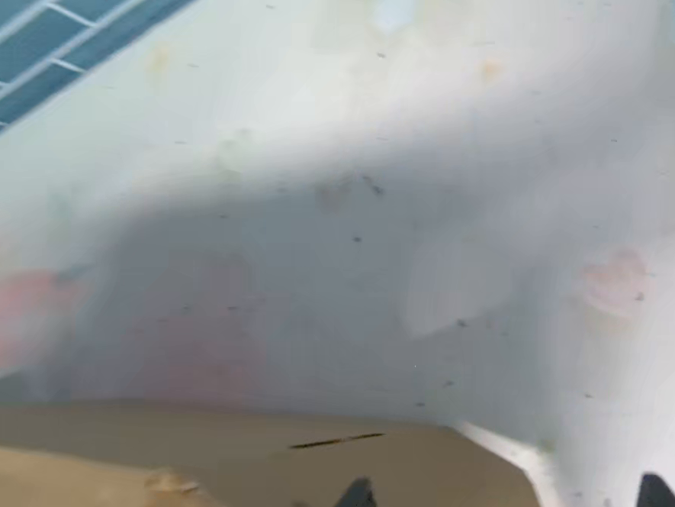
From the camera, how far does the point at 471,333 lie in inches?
11.47

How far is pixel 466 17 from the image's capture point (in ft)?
1.068

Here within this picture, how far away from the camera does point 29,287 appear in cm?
55.7

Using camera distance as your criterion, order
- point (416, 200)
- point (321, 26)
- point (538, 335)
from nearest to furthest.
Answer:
point (538, 335), point (416, 200), point (321, 26)

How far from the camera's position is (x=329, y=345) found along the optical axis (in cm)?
35.1

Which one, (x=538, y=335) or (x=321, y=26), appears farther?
(x=321, y=26)

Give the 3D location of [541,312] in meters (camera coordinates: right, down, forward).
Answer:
(0.111, 0.032, 0.268)

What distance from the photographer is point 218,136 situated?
0.448m

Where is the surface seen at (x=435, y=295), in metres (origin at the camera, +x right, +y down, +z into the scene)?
(0.060, 0.024, 0.310)

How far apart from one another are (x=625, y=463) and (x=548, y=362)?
0.192 feet

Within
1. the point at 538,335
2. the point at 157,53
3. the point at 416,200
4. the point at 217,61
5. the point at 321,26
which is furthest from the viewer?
the point at 157,53

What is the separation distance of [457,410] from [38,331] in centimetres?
39.2

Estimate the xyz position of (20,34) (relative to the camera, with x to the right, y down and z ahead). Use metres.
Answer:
(-0.273, -0.191, 0.569)

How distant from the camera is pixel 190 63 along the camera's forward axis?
0.484 m

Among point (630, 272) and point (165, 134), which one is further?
point (165, 134)

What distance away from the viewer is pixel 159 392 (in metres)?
0.436

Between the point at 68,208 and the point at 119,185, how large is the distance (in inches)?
2.51

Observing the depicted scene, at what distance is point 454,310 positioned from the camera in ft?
0.984

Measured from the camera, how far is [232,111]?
44.4 cm

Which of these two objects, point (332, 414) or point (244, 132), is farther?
point (244, 132)

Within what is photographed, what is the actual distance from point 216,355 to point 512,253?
0.741 feet

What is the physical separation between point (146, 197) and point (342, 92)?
19.6 cm

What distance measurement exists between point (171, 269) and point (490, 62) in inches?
11.14
